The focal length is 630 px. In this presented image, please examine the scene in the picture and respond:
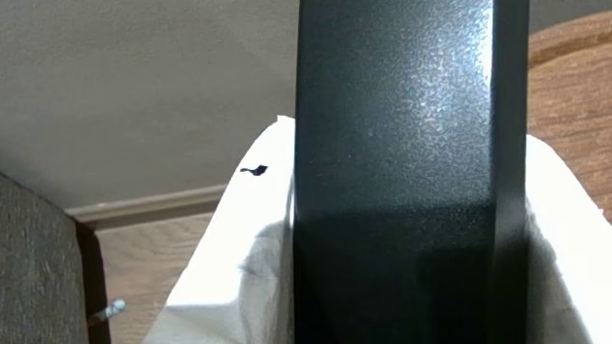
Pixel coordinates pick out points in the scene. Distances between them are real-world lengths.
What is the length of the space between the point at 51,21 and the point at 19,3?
0.088 feet

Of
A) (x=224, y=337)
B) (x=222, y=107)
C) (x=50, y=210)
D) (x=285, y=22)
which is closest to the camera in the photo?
(x=224, y=337)

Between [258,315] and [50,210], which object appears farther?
[50,210]

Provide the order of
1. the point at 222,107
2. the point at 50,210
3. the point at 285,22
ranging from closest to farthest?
1. the point at 285,22
2. the point at 222,107
3. the point at 50,210

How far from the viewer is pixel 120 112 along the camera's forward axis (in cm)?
60.1

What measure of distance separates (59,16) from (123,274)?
1.884 feet

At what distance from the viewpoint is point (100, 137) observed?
64.9 centimetres

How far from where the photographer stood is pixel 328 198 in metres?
0.093

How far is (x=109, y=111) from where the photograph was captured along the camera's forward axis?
1.960 ft

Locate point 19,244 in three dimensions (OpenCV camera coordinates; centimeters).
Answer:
(-28.9, 7.4, 65.3)

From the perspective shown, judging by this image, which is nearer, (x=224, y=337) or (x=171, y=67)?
(x=224, y=337)

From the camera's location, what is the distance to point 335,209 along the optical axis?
9.3 centimetres

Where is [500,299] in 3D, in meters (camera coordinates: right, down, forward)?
(0.027, 0.018, 0.085)

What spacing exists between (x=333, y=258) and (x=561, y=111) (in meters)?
0.293

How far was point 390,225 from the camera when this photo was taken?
0.089m

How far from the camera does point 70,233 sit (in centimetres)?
81.4

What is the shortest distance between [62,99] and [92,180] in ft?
0.758

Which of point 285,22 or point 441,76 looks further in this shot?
point 285,22

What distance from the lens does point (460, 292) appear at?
85 millimetres

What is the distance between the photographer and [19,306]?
62.4 cm

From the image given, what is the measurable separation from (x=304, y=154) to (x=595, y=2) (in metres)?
0.515

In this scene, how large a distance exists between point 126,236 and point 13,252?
0.329m

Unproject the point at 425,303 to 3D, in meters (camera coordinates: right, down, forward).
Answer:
(0.017, 0.018, 0.087)
